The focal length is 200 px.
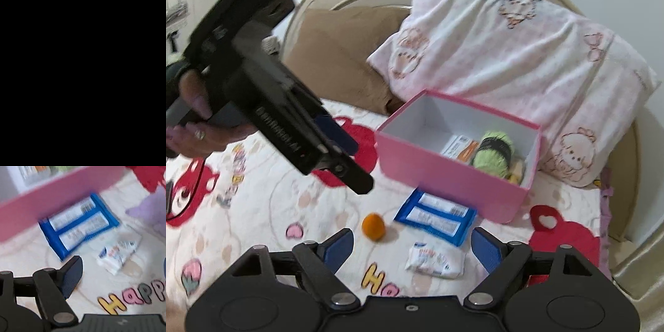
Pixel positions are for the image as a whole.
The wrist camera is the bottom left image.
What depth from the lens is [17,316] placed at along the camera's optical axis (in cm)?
6.7

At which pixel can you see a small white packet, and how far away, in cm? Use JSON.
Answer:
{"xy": [119, 255], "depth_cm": 33.9}

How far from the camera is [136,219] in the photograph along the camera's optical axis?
386 mm

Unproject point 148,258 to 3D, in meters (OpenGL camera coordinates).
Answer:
(0.120, -0.020, -0.360)

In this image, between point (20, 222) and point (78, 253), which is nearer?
point (20, 222)

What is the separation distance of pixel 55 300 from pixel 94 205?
1.023 ft

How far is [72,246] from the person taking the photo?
1.146 feet

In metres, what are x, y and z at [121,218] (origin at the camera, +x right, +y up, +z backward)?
(0.075, 0.060, -0.386)

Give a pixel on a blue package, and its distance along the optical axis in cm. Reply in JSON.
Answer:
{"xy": [78, 224], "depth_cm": 36.2}

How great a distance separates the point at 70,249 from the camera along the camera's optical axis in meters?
0.349

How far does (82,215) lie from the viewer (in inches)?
14.45

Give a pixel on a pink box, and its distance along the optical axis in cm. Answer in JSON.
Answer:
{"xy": [54, 198], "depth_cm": 32.3}

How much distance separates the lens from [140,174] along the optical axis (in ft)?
1.378

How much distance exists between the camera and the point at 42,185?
0.896ft

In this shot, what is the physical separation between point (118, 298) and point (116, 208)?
0.582ft

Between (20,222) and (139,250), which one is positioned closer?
(20,222)

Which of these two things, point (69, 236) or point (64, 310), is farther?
point (69, 236)

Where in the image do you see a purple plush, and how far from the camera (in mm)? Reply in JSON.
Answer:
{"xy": [159, 215], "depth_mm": 359}

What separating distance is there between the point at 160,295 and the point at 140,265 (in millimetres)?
68

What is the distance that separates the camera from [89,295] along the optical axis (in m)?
0.335

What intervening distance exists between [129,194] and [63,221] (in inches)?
6.10
